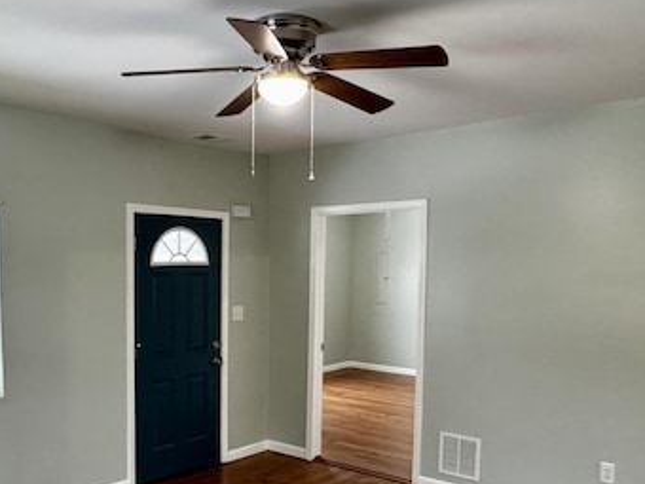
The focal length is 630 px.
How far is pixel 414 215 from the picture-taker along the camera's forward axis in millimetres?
9777

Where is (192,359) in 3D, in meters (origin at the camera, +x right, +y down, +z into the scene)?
(-1.04, 0.94, 4.84)

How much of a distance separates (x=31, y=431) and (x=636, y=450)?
3.72 meters

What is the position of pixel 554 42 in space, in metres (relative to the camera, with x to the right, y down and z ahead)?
(0.97, -0.84, 3.01)

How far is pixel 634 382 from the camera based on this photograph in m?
4.00

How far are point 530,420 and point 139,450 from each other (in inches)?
108

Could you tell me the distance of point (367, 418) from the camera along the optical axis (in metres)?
6.79

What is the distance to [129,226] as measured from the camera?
4.38m

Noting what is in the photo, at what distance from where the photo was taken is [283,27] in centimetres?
257

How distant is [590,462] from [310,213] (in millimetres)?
2716

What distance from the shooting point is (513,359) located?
14.4 feet

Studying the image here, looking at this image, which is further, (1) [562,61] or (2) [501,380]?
(2) [501,380]

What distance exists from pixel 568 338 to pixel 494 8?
2393mm

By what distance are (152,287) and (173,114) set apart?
1319mm

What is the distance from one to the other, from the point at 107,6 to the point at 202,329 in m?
3.01

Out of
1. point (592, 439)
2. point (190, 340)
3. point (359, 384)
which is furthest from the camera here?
point (359, 384)

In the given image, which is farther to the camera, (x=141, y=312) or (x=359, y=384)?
(x=359, y=384)

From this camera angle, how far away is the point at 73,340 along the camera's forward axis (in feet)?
13.1

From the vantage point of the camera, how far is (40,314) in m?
3.79

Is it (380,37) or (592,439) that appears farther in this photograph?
(592,439)

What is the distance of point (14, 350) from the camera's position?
363 cm

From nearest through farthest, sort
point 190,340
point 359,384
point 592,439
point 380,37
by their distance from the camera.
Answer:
point 380,37 → point 592,439 → point 190,340 → point 359,384

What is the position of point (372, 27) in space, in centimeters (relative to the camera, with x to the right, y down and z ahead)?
(18, -87, 275)
